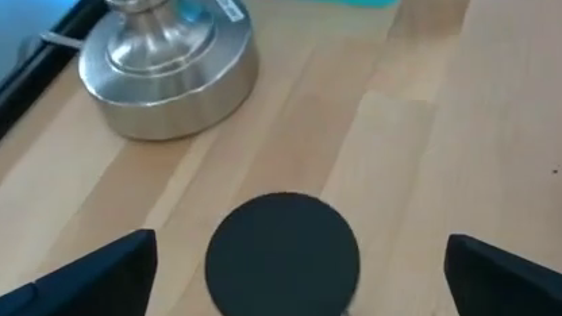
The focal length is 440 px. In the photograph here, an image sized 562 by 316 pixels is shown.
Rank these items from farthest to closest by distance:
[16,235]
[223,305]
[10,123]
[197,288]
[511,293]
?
[10,123], [16,235], [197,288], [223,305], [511,293]

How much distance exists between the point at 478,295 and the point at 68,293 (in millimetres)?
80

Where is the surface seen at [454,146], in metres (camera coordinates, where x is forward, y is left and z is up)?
(0.264, -0.102, 0.007)

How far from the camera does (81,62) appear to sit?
30.2 cm

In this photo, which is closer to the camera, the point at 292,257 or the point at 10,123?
the point at 292,257

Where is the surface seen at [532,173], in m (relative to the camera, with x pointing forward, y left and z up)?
(0.247, -0.139, -0.009)

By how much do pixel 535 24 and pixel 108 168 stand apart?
1.017ft

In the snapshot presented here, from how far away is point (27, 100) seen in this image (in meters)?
0.334

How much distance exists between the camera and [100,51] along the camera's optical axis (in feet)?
0.982

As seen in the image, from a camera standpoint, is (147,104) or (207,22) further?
(207,22)

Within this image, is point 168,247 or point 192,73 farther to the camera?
point 192,73

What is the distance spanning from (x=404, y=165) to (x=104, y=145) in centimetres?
20.0

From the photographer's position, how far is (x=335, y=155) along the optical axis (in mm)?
271

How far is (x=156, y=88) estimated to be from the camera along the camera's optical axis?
275 mm

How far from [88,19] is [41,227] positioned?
0.628ft

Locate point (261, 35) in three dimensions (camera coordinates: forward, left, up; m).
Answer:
(0.347, 0.016, 0.096)

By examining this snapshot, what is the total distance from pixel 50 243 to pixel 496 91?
294mm

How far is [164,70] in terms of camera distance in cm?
27.9

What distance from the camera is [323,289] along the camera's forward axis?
123 mm

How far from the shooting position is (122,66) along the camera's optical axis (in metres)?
0.284

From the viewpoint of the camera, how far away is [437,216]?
0.239 metres

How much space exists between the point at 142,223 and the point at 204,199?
0.040 metres

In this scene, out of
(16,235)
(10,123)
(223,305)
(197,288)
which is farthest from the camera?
(10,123)
